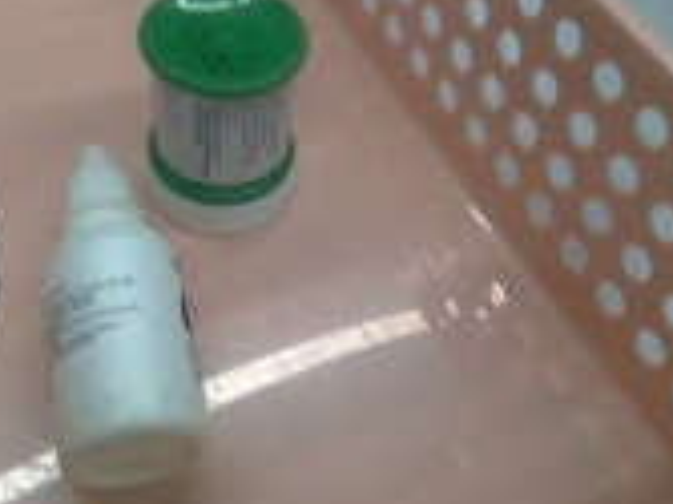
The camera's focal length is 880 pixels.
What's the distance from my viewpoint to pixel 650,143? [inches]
7.3 inches
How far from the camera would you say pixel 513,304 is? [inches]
9.2 inches
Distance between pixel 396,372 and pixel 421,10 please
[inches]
4.0 inches
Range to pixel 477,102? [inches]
9.3 inches
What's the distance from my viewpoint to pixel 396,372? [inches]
8.7 inches
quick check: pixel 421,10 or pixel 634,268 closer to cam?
pixel 634,268
